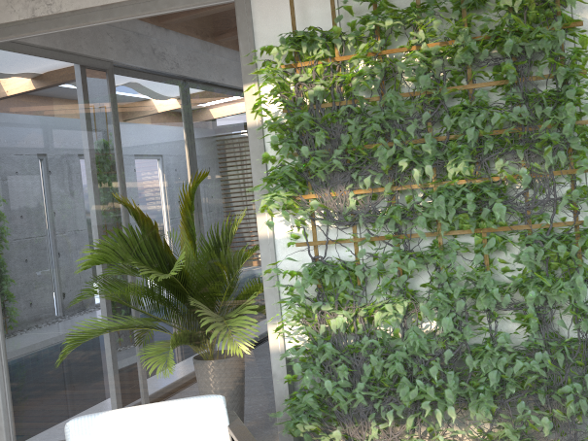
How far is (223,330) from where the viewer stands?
4495 mm

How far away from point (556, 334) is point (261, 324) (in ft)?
4.77

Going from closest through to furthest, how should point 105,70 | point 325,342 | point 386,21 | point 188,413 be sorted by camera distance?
1. point 188,413
2. point 386,21
3. point 325,342
4. point 105,70

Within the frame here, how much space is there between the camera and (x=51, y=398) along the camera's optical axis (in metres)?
4.86

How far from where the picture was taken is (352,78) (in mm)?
4018

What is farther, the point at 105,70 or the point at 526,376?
the point at 105,70

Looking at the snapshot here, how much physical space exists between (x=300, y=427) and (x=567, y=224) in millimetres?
1552

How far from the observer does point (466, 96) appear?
3.88m

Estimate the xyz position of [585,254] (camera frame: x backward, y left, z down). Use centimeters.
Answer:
(-365, -124, 15)

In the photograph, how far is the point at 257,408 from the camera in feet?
14.6

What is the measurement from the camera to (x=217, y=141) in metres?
4.43

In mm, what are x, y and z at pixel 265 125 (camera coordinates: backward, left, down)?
(-4071, 133, -447)

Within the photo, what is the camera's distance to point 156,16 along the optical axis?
449 centimetres

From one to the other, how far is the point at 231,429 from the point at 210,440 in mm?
98

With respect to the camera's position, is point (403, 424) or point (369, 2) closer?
point (369, 2)

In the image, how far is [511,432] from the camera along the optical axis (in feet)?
12.7

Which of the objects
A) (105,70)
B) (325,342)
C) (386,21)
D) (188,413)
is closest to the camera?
(188,413)

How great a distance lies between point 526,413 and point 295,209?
141cm

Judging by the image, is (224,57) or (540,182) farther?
(224,57)

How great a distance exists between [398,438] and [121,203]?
6.22 ft

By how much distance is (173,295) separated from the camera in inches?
180

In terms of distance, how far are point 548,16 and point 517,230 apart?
937 millimetres

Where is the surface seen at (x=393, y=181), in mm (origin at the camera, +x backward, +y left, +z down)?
(-3982, -458, -182)
